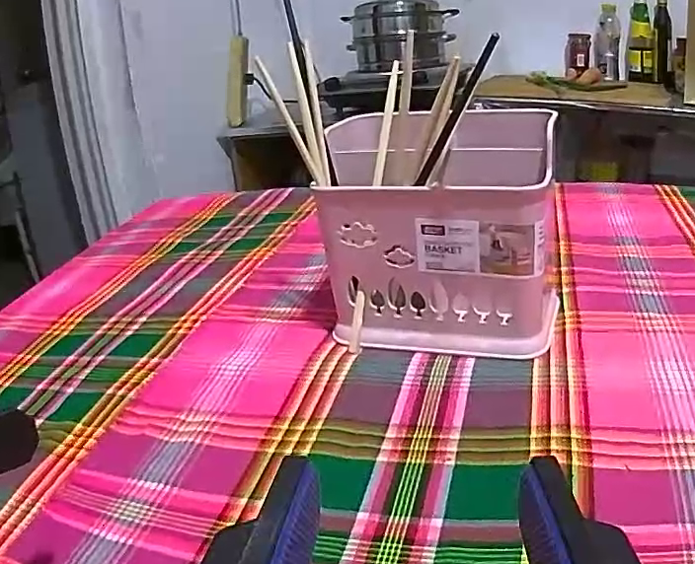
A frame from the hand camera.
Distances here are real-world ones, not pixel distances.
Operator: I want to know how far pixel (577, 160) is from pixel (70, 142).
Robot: I get 51.6 inches.
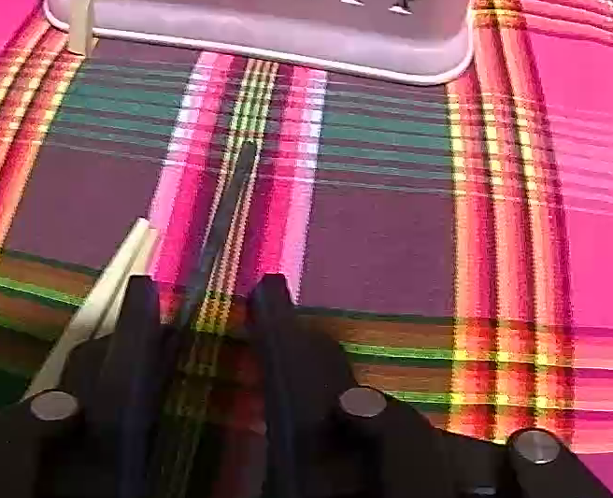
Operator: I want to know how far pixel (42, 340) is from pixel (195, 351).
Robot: I get 1.4 inches.
